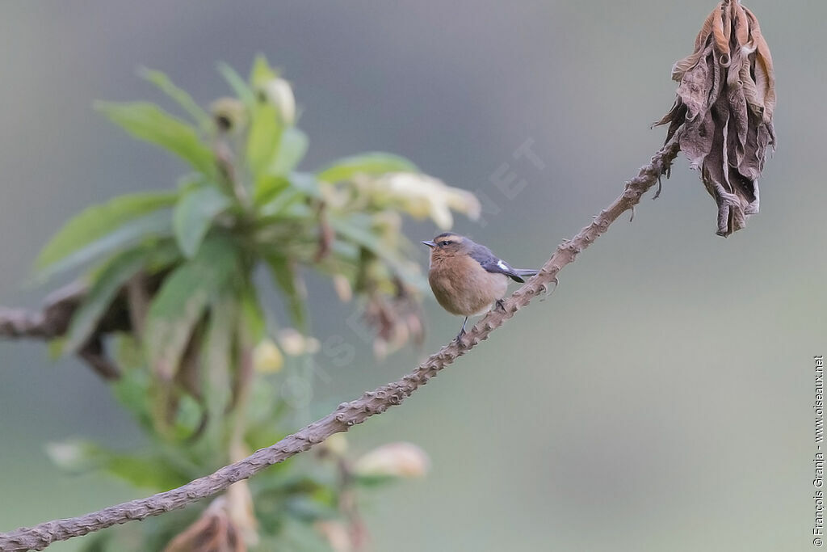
i need the depth for the green leaf @ <217, 361>
Use metres. Reply in plain English.

About 1.3 m.

For this image, determine the depth of the pale yellow flower @ <424, 197>. Use metres. Reply in plain English.

1.3 m from the camera.

Planning a pinch grasp: is the pale yellow flower @ <424, 197> narrower than the 0.029 m finger gap?

Nope

What's the overall length of the pale yellow flower @ <424, 197> in metres? Reply in plain English.

It's about 0.1 m long.

